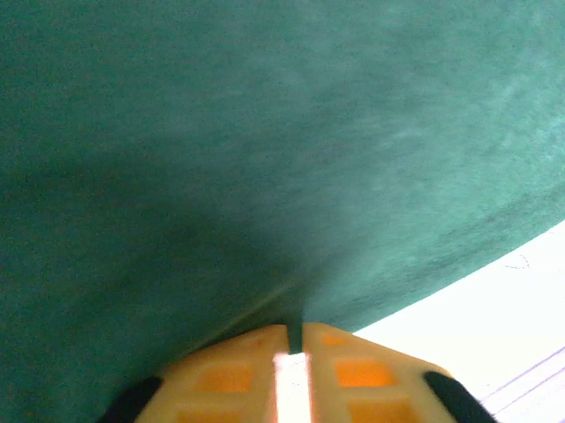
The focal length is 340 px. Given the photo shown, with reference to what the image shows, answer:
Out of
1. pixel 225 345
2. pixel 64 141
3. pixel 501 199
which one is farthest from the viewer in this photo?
pixel 501 199

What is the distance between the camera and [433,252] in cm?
11.1

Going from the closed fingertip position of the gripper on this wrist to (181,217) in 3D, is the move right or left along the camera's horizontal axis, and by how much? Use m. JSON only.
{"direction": "left", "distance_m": 0.022}

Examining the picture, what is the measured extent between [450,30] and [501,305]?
12.6 centimetres

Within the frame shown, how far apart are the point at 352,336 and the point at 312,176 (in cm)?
3.8

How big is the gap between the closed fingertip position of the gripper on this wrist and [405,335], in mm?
54

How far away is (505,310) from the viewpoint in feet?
0.500

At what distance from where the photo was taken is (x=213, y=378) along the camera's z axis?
0.227 ft

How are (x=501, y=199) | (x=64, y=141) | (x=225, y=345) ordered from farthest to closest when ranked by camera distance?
(x=501, y=199), (x=225, y=345), (x=64, y=141)

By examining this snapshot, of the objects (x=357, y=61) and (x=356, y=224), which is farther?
(x=356, y=224)

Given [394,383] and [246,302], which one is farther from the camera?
[246,302]

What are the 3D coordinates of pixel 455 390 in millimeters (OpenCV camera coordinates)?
(29, 31, 59)

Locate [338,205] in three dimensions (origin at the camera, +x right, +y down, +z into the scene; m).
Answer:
(0.013, -0.002, 0.084)

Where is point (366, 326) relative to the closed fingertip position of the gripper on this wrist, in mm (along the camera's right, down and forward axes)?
(25, 4, 21)

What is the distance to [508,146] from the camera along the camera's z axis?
0.099m

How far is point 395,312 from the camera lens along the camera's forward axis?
0.117 metres

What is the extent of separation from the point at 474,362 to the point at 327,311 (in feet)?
0.353

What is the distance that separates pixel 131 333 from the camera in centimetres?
7.0

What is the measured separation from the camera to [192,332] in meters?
0.077

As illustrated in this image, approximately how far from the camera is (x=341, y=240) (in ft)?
0.296

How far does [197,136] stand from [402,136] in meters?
0.049

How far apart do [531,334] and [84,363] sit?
20.6 cm

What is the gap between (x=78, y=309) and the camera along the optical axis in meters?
0.064

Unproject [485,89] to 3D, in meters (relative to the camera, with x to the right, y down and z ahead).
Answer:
(0.050, -0.031, 0.085)

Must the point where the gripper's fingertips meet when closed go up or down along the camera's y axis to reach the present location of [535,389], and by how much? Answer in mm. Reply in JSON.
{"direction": "down", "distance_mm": 74}

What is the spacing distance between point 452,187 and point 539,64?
1.43 inches
